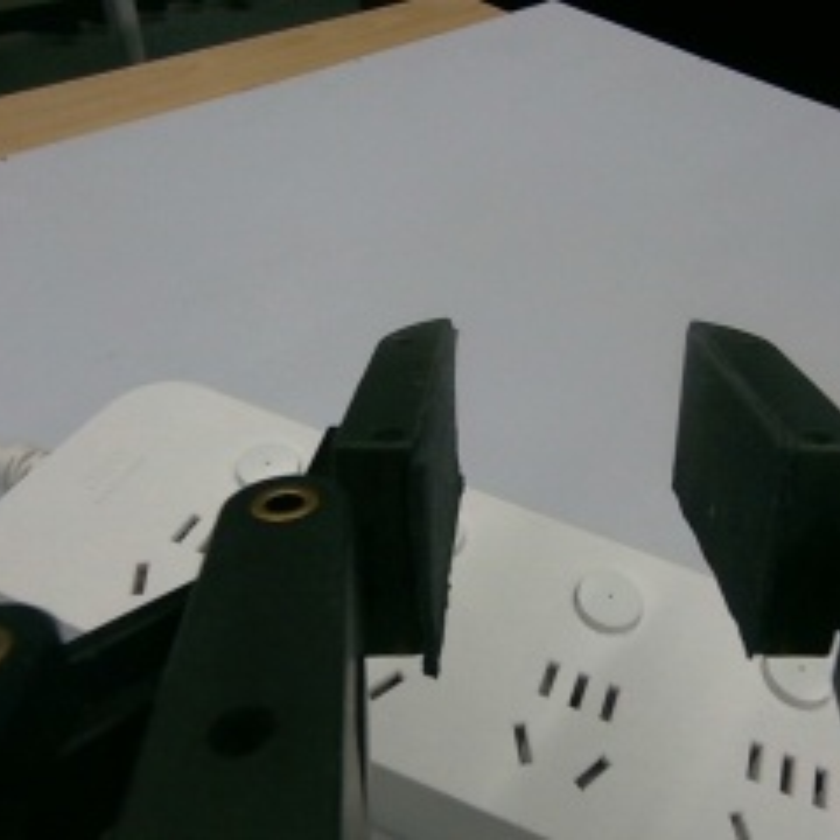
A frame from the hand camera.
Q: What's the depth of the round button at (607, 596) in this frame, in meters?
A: approx. 0.167 meters
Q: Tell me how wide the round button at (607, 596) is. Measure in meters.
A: approx. 0.015 meters
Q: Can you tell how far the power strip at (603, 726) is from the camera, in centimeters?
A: approx. 14.8 centimeters
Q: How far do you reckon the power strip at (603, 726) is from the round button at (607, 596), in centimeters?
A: approx. 2.8 centimeters
